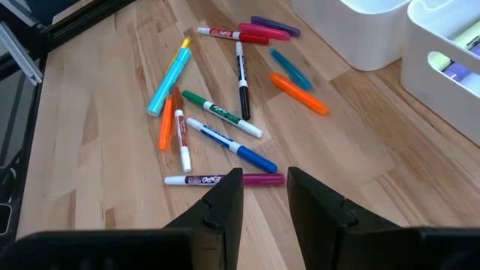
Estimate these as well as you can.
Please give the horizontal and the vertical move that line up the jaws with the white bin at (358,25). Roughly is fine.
9 cm right, 7 cm up
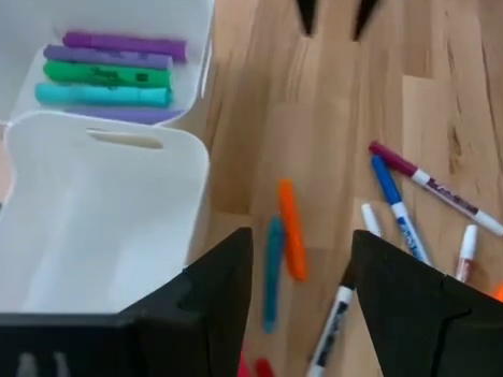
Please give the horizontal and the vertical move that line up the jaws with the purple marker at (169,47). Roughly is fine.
12 cm left, 7 cm up
